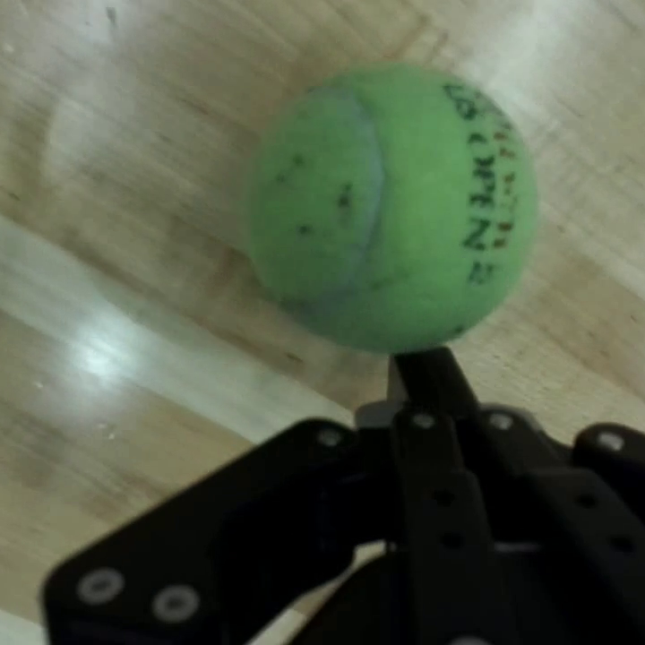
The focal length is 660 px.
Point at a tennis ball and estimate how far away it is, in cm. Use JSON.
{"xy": [394, 210], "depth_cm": 12.3}
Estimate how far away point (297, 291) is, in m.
0.138
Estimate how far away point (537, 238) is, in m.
0.192
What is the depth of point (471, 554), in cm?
8.4
